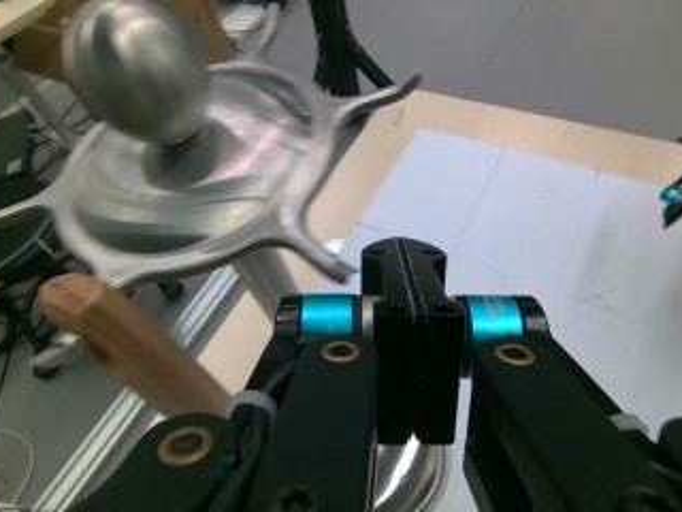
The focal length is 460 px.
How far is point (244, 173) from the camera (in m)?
0.121
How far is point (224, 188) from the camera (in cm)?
12.0
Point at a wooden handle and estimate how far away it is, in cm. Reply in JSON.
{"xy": [86, 306], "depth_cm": 9.9}
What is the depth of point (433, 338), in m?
0.081
